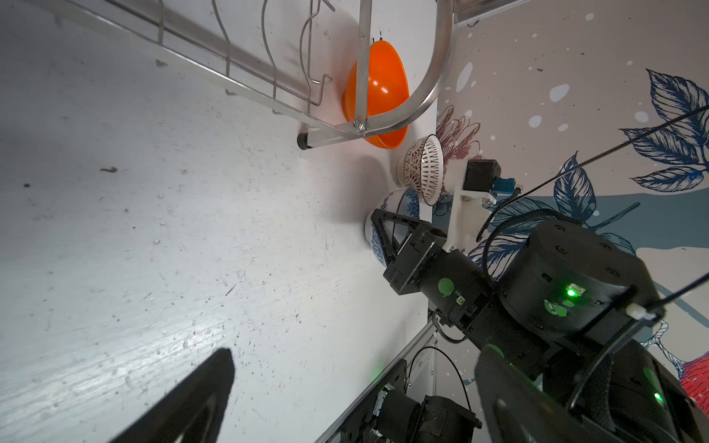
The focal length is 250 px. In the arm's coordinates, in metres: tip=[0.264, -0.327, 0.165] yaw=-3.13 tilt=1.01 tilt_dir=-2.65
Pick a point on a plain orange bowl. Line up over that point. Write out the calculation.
Plain orange bowl: at (387, 94)
Going straight down, the gripper lands at: (178, 284)
Offset right in the image ~ 0.239 m
Offset up in the image ~ 0.190 m
Image right, in the arm's axes = (cos(yaw), sin(yaw)) = (cos(-3.13), sin(-3.13)) = (-1.000, -0.012)
Image up, in the arm's axes = (-sin(yaw), cos(yaw)) = (0.012, -1.000)
Move = offset right * image right + offset up * image up = 0.239 * (-1.000, -0.012) + 0.190 * (0.012, -1.000) = (-0.237, -0.193) m
New position = tip + move = (0.264, -0.327) + (-0.237, -0.193) = (0.027, -0.520) m
Length of the move = sqrt((-0.237)**2 + (-0.193)**2) = 0.306 m
Lined up already (within 0.02 m)? 0.306 >= 0.02, so no
